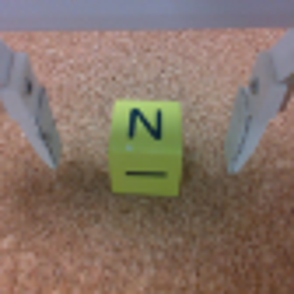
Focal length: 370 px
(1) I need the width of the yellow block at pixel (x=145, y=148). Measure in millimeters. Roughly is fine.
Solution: ~32 mm
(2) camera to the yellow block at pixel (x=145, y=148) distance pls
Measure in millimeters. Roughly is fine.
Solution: ~170 mm
